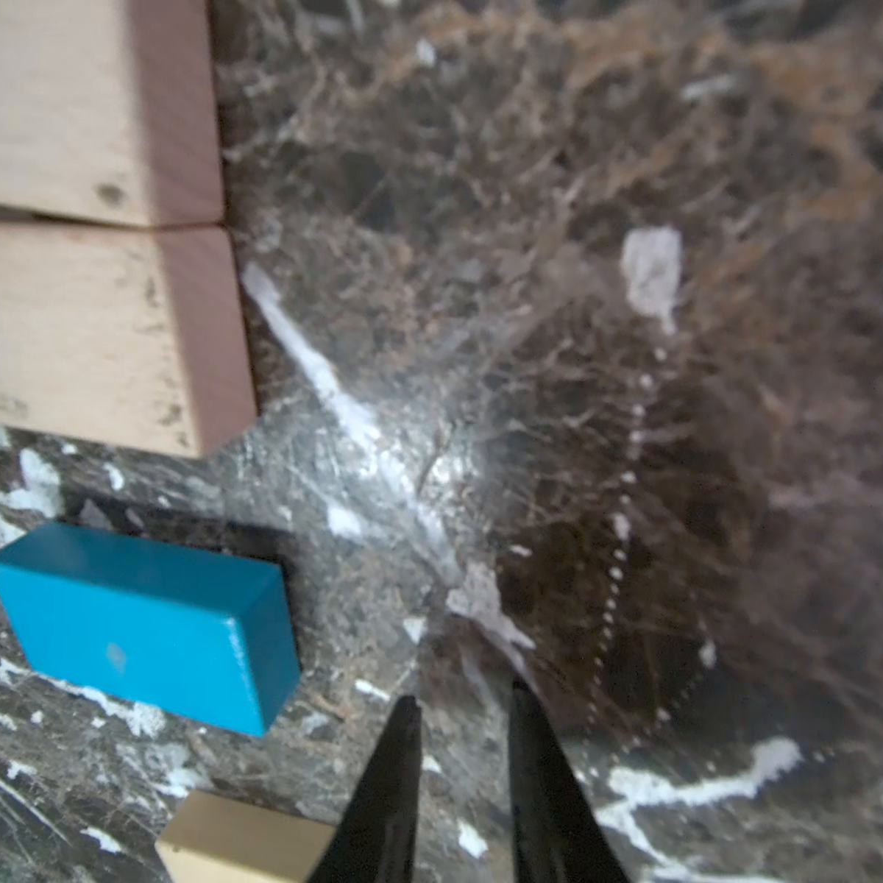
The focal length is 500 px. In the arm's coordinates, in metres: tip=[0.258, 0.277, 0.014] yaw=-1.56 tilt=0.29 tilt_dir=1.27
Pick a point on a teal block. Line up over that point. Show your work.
Teal block: at (144, 619)
Spot straight below the gripper: (472, 702)
Error right in the picture ≈ -0.059 m
Error up in the picture ≈ 0.019 m
Picture right, in the arm's axes = (cos(yaw), sin(yaw)) = (cos(-1.56), sin(-1.56)) = (0.011, -1.000)
Picture up, in the arm's axes = (-sin(yaw), cos(yaw)) = (1.000, 0.011)
Move = error right × picture right + error up × picture up = -0.059 × (0.011, -1.000) + 0.019 × (1.000, 0.011) = (0.018, 0.059) m
Target = tip + move = (0.258, 0.277) + (0.018, 0.059) = (0.276, 0.336) m
Length of the move = √(0.018² + 0.059²) = 0.062 m
Lined up before moving (within 0.02 m)? 0.062 ≥ 0.02, so no
